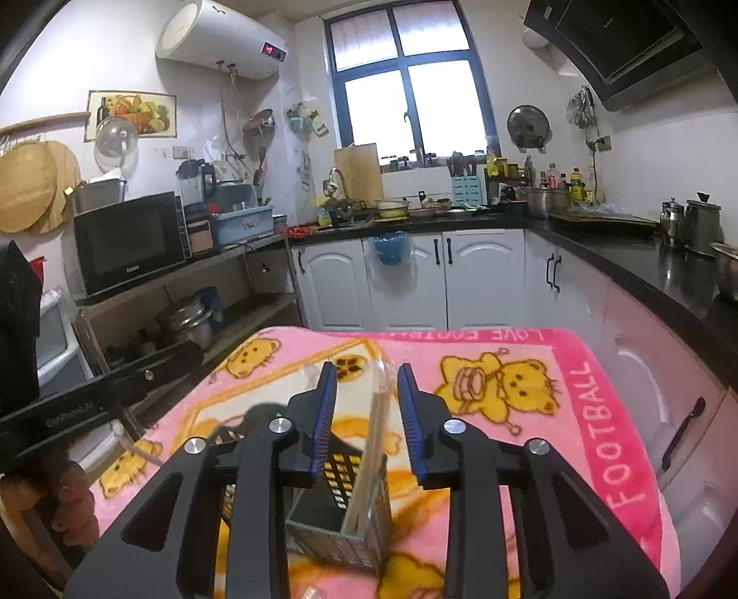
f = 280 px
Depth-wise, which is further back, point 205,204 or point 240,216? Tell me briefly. Point 240,216 is more distant.
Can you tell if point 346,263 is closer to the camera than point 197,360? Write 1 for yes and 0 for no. 0
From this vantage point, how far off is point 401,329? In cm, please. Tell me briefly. Looks like 156.3 centimetres.
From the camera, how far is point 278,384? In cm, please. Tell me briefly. 50.9 centimetres.
